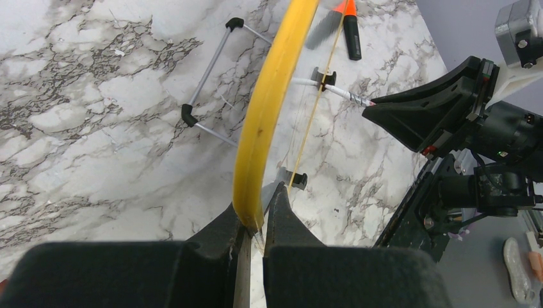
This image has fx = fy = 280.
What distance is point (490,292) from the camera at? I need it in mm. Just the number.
613

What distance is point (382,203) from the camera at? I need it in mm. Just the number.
460

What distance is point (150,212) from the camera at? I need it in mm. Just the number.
267

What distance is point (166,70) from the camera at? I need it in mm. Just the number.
296

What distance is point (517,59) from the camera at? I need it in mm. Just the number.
221

